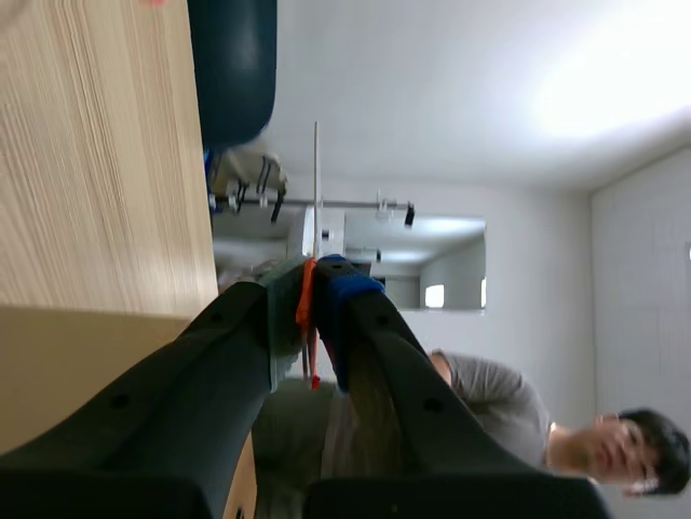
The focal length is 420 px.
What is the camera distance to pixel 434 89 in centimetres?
160.4

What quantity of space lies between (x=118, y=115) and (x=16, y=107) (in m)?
0.099

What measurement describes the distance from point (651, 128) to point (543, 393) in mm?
1533

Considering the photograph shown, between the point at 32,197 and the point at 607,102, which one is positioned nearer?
the point at 32,197

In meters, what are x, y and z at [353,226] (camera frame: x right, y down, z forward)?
(0.010, -0.190, 2.661)

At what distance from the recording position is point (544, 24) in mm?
1236

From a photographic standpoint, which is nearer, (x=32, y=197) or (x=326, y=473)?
(x=32, y=197)

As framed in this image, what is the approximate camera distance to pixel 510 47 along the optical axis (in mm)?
1341

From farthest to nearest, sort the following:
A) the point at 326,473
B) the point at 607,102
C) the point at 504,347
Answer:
the point at 504,347, the point at 607,102, the point at 326,473

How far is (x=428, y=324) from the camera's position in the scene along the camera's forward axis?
2542 mm

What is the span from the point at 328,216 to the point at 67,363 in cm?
241.0

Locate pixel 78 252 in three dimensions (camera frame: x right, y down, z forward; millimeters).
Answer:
(-182, -3, 277)

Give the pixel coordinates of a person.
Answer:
(507, 415)

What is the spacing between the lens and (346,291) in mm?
102

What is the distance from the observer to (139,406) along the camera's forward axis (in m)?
0.062

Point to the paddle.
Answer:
(315,184)

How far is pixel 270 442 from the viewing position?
3.533 feet

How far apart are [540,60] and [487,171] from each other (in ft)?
3.198

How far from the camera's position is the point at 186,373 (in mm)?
70
